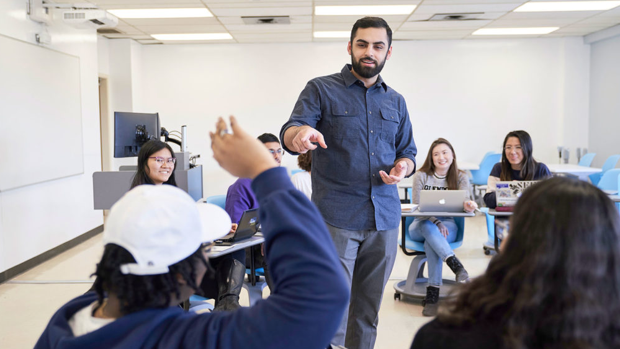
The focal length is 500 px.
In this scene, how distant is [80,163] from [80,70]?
3.61 feet

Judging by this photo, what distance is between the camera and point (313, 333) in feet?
2.51

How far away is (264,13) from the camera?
6.45 m

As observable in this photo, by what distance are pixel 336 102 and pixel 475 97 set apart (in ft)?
22.9

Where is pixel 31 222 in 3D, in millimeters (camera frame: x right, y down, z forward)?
(-2735, 470, 4954)

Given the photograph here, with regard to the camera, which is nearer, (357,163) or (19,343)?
(357,163)

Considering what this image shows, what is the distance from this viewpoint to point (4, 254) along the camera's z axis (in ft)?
14.8

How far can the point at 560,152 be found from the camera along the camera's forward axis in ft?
27.5

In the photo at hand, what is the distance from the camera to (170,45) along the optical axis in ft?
28.2

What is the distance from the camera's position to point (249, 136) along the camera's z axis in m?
0.77

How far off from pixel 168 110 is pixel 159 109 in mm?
148

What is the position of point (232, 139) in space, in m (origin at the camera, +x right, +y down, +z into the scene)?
(-0.12, -0.05, 0.77)

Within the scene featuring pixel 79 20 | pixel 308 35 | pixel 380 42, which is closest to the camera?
pixel 380 42

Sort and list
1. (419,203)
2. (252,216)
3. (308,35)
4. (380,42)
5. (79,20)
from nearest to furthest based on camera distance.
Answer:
(380,42), (252,216), (419,203), (79,20), (308,35)

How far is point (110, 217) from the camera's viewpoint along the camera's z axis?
826mm

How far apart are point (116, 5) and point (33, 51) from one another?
1.33 meters

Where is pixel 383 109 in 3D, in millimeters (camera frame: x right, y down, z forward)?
(332, -293, 2268)

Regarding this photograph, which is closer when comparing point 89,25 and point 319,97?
point 319,97

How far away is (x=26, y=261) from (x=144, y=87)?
175 inches

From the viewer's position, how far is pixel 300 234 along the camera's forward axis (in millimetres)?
742

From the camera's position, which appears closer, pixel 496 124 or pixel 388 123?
pixel 388 123

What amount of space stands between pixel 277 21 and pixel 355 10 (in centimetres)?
117

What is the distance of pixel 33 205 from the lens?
4.99 m
